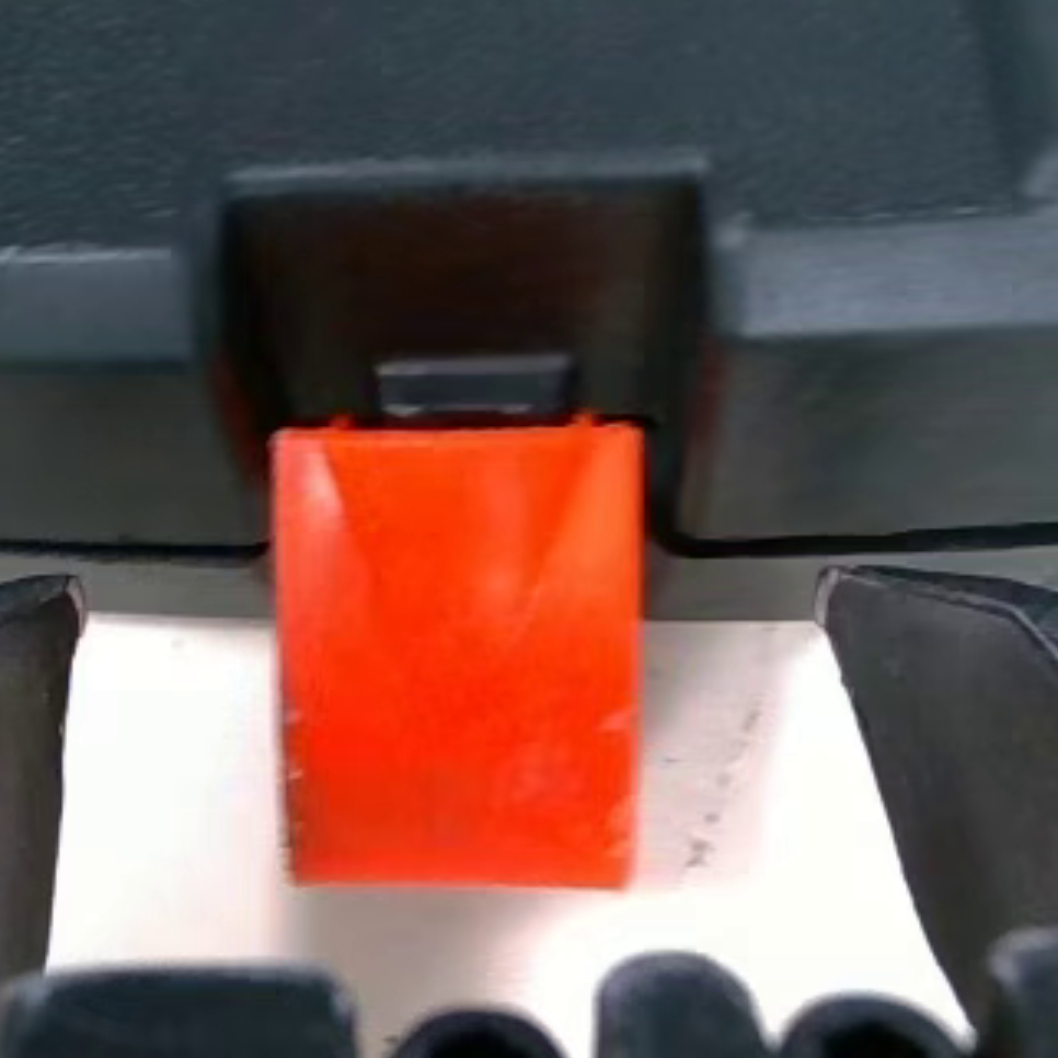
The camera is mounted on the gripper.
What's the minimum gripper opening that fits around the orange latch at (458, 566)? Roughly is fine. Reply in plain English.
The breadth of the orange latch at (458, 566) is about 27 mm.
At what distance from the camera does the orange latch at (458, 566) appear? Roughly is fine. Reply in plain English.
Relative to the camera, the orange latch at (458, 566) sits at a depth of 97 mm.
